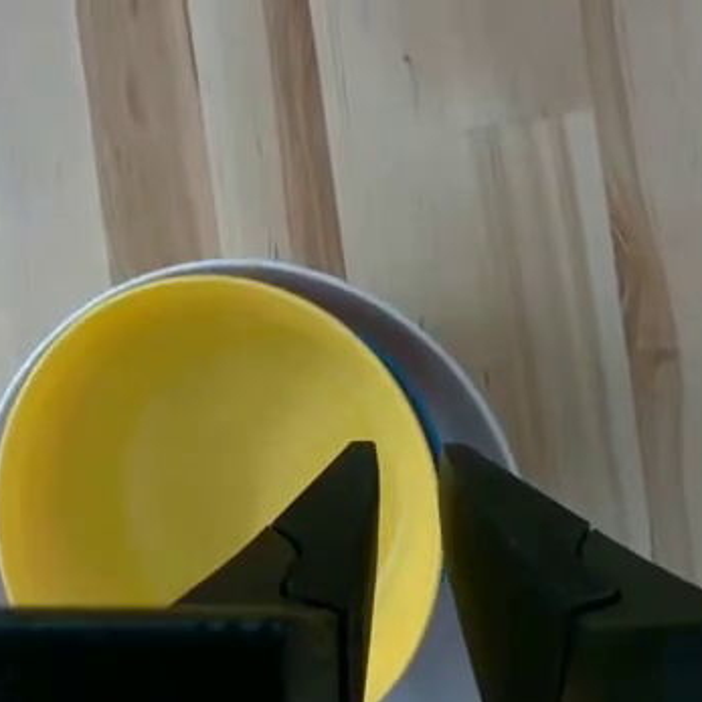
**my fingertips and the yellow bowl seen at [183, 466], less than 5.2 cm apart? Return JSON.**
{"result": false}

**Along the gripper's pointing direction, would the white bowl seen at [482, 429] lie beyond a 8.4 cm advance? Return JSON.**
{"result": false}

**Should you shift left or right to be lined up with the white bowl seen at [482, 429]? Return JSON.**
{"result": "right"}

